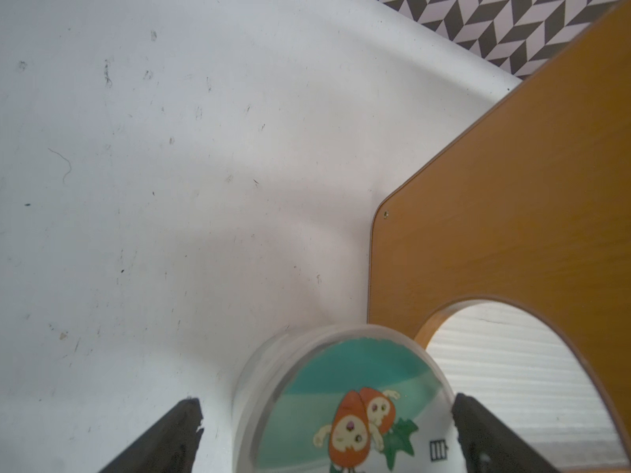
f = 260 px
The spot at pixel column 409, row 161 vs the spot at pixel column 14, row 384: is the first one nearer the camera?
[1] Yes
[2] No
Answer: 2
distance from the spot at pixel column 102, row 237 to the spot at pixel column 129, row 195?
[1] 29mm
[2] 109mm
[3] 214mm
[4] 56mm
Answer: 1
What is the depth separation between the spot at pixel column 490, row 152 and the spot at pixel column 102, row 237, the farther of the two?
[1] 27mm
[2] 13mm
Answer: 1
